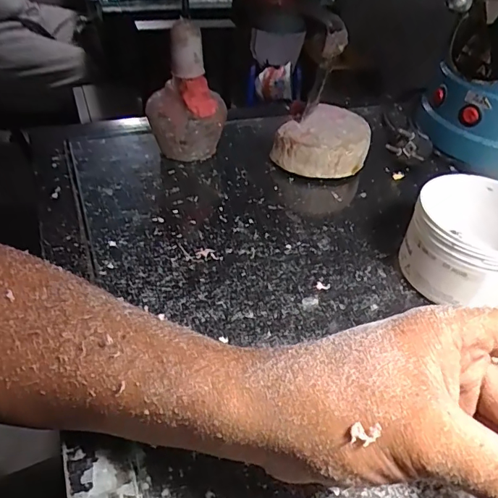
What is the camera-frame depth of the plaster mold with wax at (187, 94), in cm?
43.2
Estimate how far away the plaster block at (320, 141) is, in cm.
46.5
